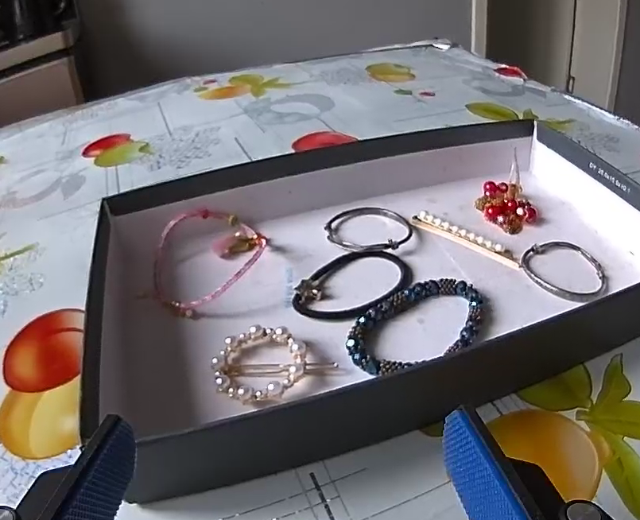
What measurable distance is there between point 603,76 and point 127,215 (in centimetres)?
242.9

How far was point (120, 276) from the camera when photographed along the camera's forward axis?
0.815ft

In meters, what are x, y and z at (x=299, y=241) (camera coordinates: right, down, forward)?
(-0.012, -0.011, 0.275)

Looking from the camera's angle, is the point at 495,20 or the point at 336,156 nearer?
the point at 336,156

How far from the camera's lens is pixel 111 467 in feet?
0.302

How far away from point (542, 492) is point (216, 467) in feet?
0.353

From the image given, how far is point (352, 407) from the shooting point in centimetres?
15.0

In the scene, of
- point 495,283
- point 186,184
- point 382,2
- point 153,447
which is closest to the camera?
point 153,447

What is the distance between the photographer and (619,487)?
0.473 ft

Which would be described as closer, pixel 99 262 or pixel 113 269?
pixel 99 262

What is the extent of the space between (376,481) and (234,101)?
1.425 ft

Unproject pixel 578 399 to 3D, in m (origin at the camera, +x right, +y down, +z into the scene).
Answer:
(0.109, 0.056, 0.179)

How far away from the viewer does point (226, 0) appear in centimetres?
125.6

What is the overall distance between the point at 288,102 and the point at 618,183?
13.02 inches

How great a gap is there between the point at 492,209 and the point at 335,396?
18.1cm

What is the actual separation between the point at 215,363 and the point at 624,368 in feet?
0.602

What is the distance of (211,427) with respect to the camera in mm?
135

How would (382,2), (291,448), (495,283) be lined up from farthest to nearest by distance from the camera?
(382,2) → (495,283) → (291,448)

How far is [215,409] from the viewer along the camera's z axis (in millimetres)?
185

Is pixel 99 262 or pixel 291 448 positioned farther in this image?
pixel 99 262

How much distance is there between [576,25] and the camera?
1.985m

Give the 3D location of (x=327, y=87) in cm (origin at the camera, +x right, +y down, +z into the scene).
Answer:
(1.0, -19.1, 51.9)

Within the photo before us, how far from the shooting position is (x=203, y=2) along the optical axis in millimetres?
1239
